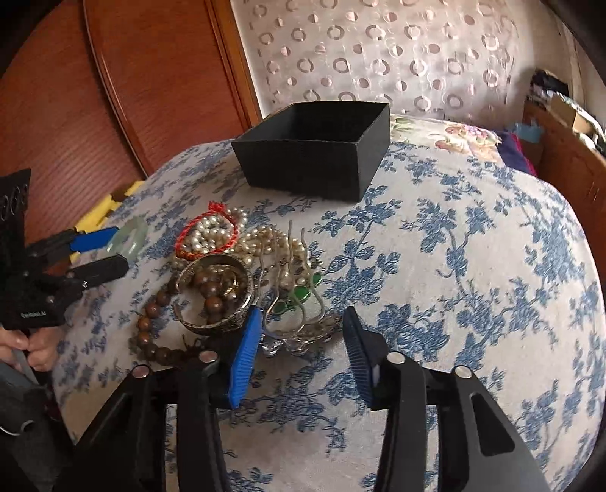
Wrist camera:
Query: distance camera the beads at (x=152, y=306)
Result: Its depth is about 6.0 inches.
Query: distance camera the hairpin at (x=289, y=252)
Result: Its depth is about 6.5 inches.
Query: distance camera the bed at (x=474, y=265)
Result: Its depth is about 5.2 inches.
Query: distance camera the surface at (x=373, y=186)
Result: Its depth is about 8.1 inches.
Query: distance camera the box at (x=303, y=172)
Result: Its depth is about 7.6 inches.
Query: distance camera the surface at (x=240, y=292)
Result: Its depth is about 5.8 inches.
